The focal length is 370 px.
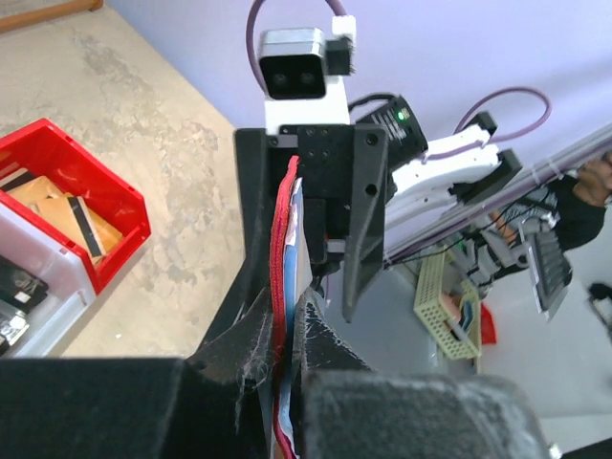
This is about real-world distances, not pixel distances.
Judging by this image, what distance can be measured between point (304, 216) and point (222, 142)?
0.57 meters

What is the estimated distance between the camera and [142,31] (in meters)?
0.79

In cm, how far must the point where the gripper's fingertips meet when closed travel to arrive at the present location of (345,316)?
6.9

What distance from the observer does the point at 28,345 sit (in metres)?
0.35

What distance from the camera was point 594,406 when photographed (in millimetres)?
2336

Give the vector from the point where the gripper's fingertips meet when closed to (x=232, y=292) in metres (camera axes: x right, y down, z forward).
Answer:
(-0.120, 0.072, 0.462)

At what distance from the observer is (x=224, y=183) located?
71.4 centimetres

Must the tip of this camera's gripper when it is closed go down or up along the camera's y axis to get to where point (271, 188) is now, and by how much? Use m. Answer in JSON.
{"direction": "up", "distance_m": 0.054}

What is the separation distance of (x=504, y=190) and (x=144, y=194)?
72.0 centimetres

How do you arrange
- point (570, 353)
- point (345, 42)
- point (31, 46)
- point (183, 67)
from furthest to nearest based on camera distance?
point (570, 353)
point (183, 67)
point (31, 46)
point (345, 42)

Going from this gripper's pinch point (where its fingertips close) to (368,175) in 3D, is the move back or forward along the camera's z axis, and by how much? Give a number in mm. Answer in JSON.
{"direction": "forward", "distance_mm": 85}

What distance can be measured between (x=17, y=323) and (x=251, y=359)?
15.98 inches

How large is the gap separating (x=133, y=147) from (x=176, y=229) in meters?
0.15

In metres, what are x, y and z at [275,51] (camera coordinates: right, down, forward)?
(-0.021, -0.111, 0.227)

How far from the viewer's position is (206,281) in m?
0.58

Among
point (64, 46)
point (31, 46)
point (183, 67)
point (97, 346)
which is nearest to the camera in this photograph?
point (97, 346)

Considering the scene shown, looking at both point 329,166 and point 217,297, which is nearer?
point 329,166

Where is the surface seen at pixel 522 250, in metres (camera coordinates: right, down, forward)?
(0.506, 0.041, 0.882)

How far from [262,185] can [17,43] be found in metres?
0.56

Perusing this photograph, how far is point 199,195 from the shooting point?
2.159 feet

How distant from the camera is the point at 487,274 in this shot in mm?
1503

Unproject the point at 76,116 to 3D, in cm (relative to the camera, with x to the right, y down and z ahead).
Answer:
(-35.4, -17.6, 55.4)

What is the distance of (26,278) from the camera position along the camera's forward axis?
1.293ft

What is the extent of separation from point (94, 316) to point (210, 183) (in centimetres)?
32.6

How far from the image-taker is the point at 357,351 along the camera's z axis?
75.4 centimetres

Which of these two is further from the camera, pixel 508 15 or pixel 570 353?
pixel 570 353

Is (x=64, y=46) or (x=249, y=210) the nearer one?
(x=249, y=210)
